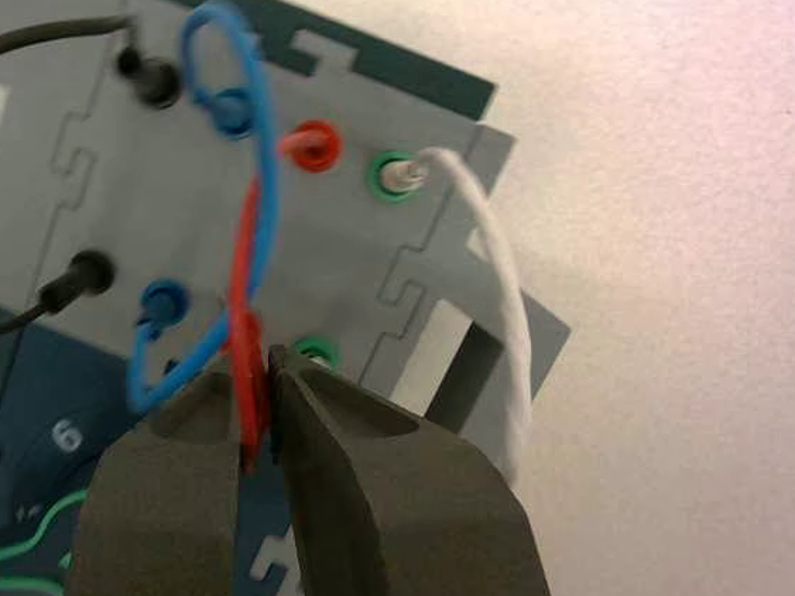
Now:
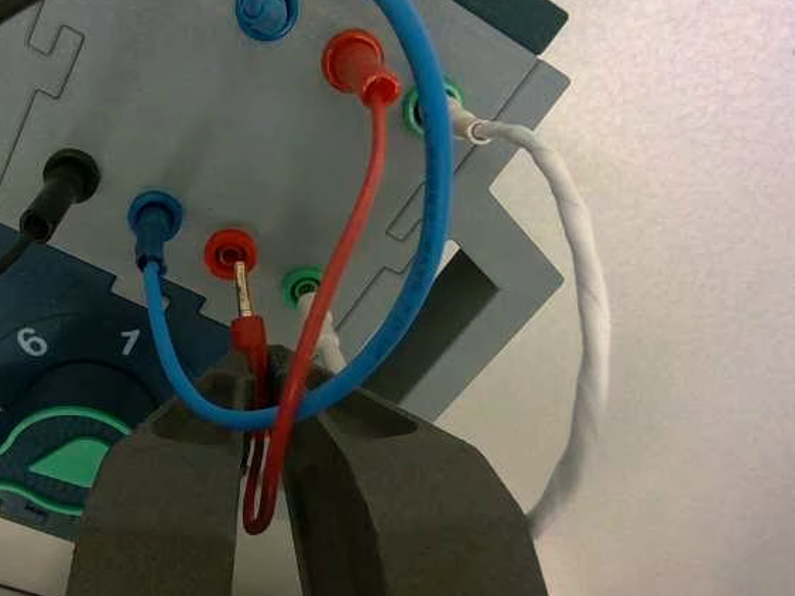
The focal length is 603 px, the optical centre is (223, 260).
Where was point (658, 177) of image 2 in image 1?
[689, 246]
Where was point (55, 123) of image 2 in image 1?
[76, 230]
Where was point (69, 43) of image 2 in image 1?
[84, 162]
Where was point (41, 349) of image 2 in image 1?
[74, 443]
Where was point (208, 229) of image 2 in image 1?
[213, 310]
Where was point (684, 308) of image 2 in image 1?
[775, 386]
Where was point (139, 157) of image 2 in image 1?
[146, 251]
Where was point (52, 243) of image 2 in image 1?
[79, 337]
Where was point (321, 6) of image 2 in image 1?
[280, 107]
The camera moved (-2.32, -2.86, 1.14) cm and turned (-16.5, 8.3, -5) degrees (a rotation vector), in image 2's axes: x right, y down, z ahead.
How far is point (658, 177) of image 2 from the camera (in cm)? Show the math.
Same point in image 1: (689, 246)
Lens distortion: small
With the camera's turn undone = (689, 246) rotated by (16.5, -8.3, 5) degrees = (583, 112)
Disparity in x = 583 - 658 = -75 px
Pixels from centre = 583 - 223 = 360 px
Depth = (focal length * move right - pixels from centre * move ahead) / disparity = (603 * (-2.32) - 360 * 1.14) / (-75) = (-1398.96 - 410.4) / (-75) = -1809.36 / (-75) = 24.1 cm
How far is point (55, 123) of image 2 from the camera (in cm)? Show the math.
Same point in image 1: (76, 230)
Lens distortion: small
With the camera's turn undone = (76, 230) rotated by (16.5, -8.3, 5) degrees = (-22, 23)
Disparity in y = 23 - 123 = -100 px
Pixels from centre = 23 - 260 = -237 px
Depth = (focal length * move down - pixels from centre * move ahead) / disparity = (603 * (-2.86) - (-237) * 1.14) / (-100) = (-1724.58 - (-270.18)) / (-100) = -1454.4 / (-100) = 14.5 cm
